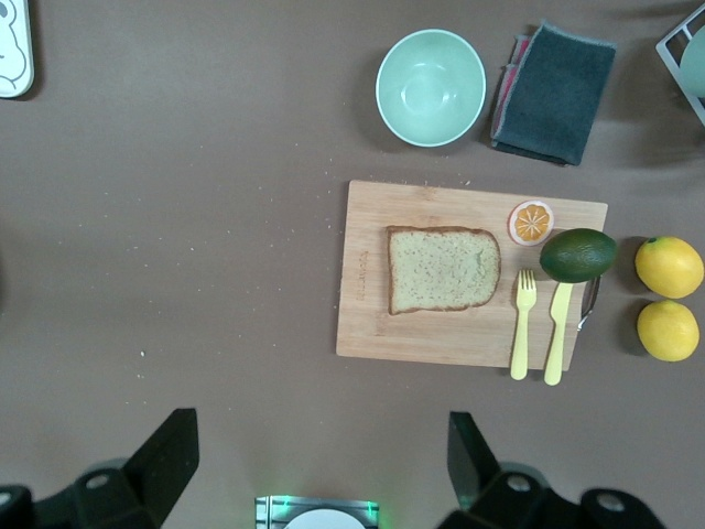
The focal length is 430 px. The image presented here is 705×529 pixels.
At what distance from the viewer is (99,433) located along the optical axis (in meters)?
0.634

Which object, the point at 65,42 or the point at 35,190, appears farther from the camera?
the point at 35,190

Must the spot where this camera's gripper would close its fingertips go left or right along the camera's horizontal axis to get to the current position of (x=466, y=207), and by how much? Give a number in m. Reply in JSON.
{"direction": "right", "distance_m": 0.151}

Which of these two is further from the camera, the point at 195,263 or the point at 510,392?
the point at 510,392

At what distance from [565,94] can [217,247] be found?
0.467 metres

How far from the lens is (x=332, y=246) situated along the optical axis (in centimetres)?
56.1

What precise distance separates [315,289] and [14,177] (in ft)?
1.333

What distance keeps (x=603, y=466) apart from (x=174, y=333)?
67.5 cm

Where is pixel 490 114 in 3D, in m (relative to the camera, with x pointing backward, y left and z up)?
(-0.519, -0.166, 0.186)

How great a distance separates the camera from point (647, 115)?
20.42 inches

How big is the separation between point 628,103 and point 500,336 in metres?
0.331

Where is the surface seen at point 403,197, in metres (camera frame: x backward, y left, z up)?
(-0.532, -0.060, 0.085)

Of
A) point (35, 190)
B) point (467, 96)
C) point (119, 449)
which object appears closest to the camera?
point (467, 96)

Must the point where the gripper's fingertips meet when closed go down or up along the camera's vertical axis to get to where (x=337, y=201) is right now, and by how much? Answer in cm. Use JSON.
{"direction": "up", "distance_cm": 14.3}

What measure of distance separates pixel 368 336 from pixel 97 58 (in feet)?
1.565

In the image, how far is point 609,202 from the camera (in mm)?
546

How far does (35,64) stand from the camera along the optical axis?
501mm

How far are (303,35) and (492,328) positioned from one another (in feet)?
1.444

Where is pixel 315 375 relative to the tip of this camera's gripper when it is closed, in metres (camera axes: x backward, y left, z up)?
(-0.447, 0.046, -0.096)

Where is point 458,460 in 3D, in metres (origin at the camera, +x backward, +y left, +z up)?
(-0.131, -0.032, -0.060)

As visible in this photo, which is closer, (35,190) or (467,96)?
(467,96)

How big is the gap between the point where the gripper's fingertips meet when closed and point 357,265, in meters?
0.394

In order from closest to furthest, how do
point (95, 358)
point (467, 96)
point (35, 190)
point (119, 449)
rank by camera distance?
point (467, 96)
point (35, 190)
point (95, 358)
point (119, 449)

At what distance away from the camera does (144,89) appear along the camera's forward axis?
0.509 metres

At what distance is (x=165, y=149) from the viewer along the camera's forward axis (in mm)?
527

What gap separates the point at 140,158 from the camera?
20.84 inches

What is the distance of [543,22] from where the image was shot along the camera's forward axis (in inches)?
18.92
